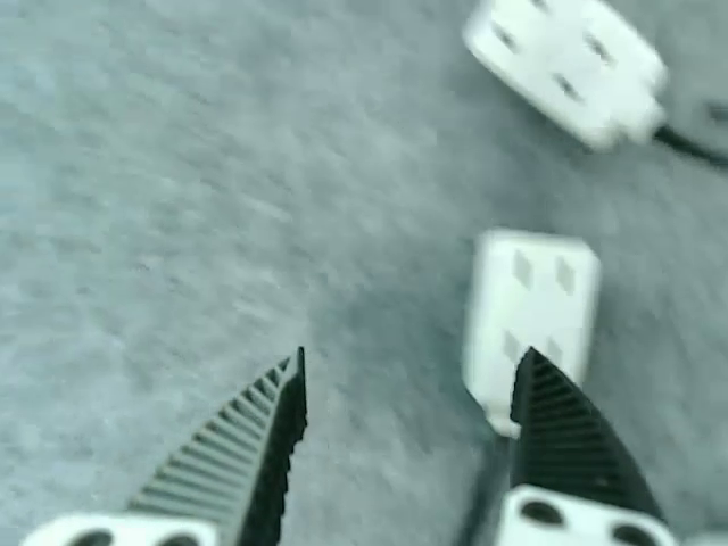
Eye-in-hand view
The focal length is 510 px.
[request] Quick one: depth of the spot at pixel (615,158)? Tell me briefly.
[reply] In camera coordinates, the spot at pixel (615,158) has a depth of 16.8 cm.
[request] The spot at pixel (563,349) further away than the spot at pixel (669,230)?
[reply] no
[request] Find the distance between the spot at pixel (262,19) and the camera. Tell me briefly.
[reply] Looking through the camera, the spot at pixel (262,19) is about 16.2 cm away.
